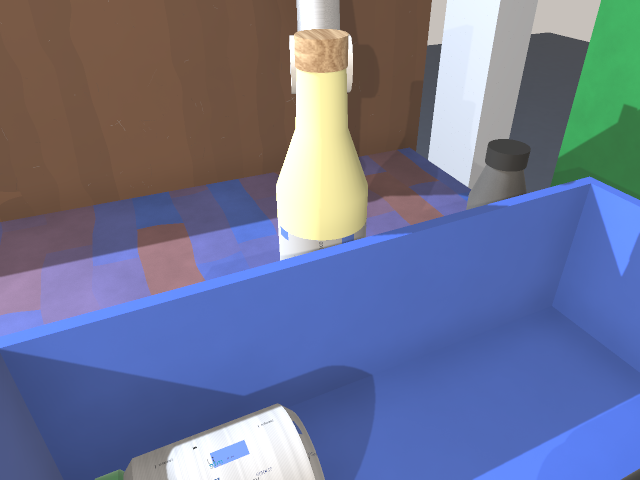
1. Farther one, pixel (x=550, y=229) or pixel (x=138, y=342)?
Pixel (x=550, y=229).
2. pixel (x=627, y=381) further from lens than pixel (x=357, y=256)
Yes.
3. Which one is closer up, pixel (x=569, y=433) or pixel (x=43, y=149)?
Pixel (x=569, y=433).
